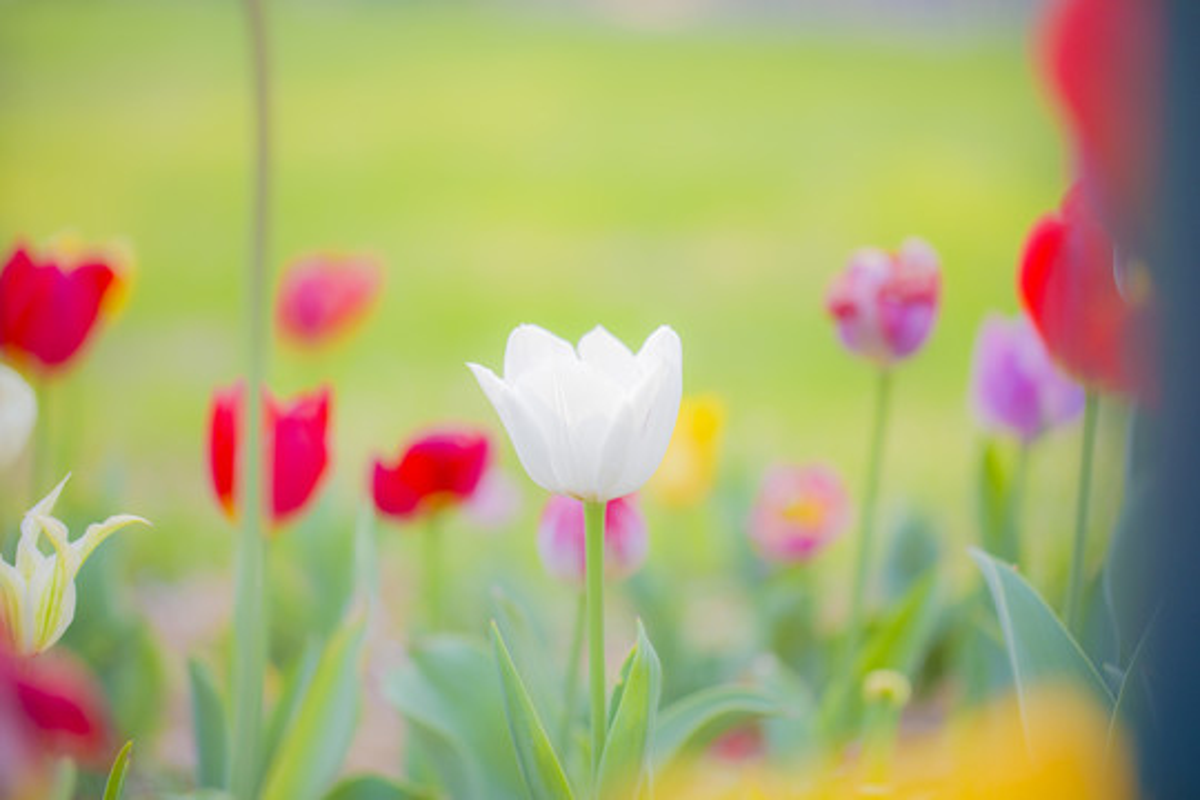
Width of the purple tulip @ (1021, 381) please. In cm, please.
From the image, the width of the purple tulip @ (1021, 381) is estimated at 6.5 cm.

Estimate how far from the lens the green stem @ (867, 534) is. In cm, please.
The depth of the green stem @ (867, 534) is 99.1 cm.

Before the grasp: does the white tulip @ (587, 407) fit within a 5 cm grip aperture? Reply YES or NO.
NO

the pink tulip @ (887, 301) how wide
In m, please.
The physical width of the pink tulip @ (887, 301) comes out to 0.064 m.

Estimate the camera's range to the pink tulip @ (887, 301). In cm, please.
The pink tulip @ (887, 301) is at a depth of 98.8 cm.

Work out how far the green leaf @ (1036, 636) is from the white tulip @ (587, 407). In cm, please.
The distance separating the green leaf @ (1036, 636) and the white tulip @ (587, 407) is roughly 19.8 cm.

